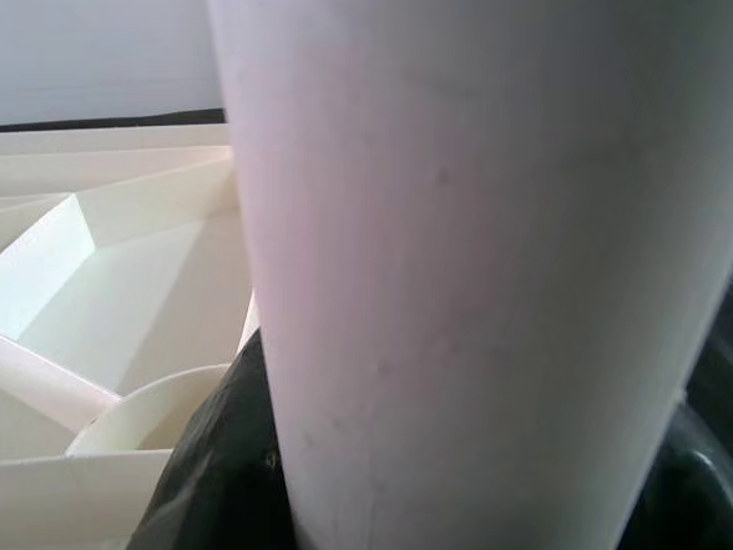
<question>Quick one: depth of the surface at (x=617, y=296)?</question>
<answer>~0.051 metres</answer>
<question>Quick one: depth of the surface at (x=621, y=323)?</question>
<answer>~0.052 metres</answer>
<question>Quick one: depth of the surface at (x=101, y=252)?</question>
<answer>~0.308 metres</answer>
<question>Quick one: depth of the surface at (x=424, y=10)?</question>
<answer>~0.039 metres</answer>
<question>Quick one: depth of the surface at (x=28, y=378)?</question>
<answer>~0.207 metres</answer>
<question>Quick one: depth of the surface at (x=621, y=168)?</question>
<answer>~0.044 metres</answer>
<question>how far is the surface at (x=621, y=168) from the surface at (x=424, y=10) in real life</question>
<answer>~0.022 metres</answer>
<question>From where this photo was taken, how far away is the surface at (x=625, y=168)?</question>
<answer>~0.044 metres</answer>
